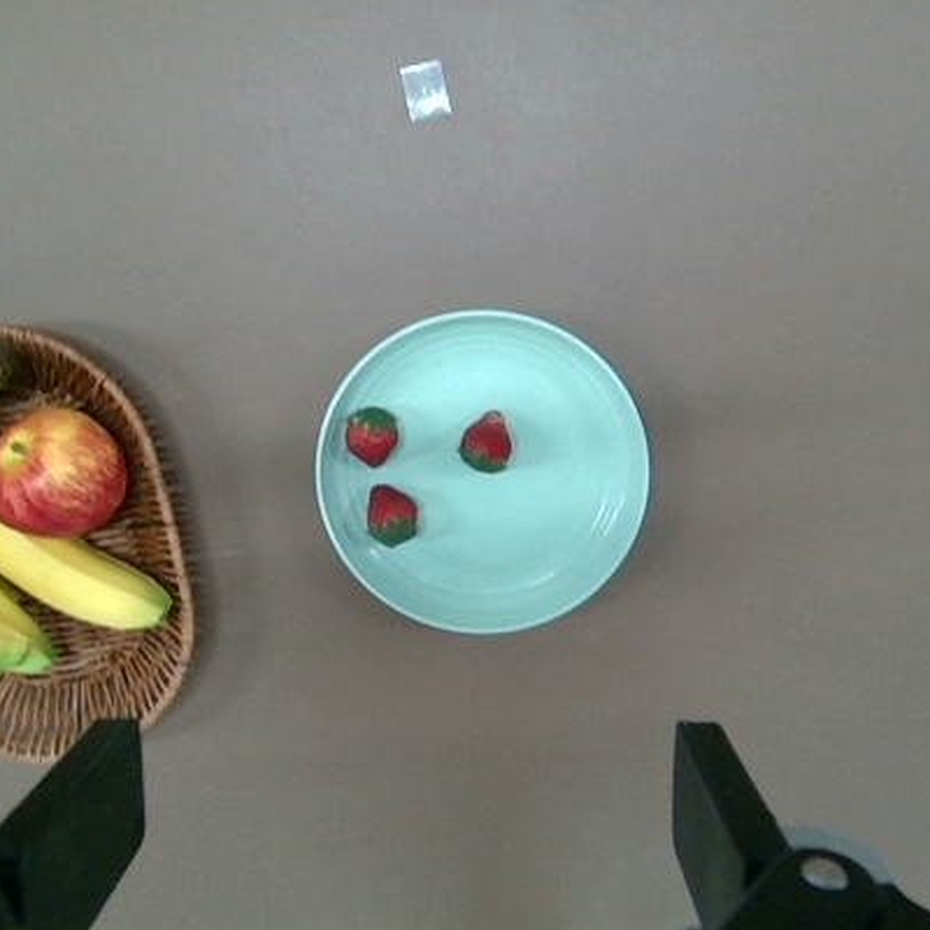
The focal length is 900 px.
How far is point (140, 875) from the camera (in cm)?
62.3
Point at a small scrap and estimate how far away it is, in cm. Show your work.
Position in the image: (426, 89)
Endpoints: (419, 63), (431, 117)
Size in pixels = sqrt((431 - 419)^2 + (117 - 63)^2) = 55 px
Actual size ≈ 3.1 cm
Depth = focal length * actual size / size in pixels = 900 * 3.1 / 55 = 50.7 cm
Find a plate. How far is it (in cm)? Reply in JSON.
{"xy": [554, 508], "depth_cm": 55.9}
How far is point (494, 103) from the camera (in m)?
0.52
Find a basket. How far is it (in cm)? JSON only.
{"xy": [91, 698], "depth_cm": 57.8}
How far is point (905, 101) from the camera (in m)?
0.51
